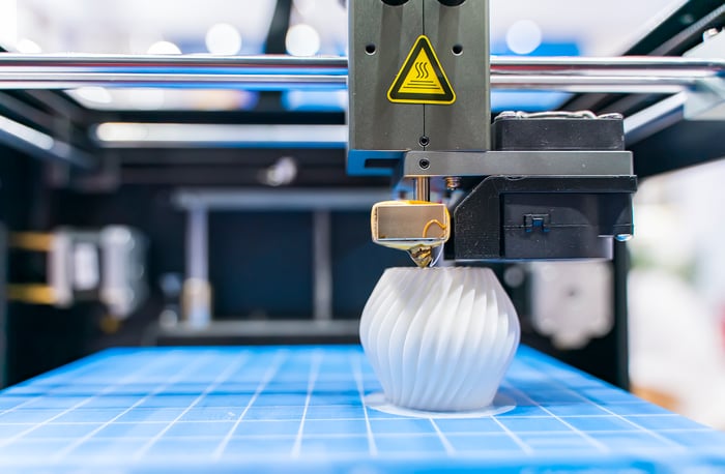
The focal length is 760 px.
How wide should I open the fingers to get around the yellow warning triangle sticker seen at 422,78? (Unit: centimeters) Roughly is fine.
About 2 centimeters across.

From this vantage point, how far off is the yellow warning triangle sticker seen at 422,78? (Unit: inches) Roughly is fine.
That's 9 inches.

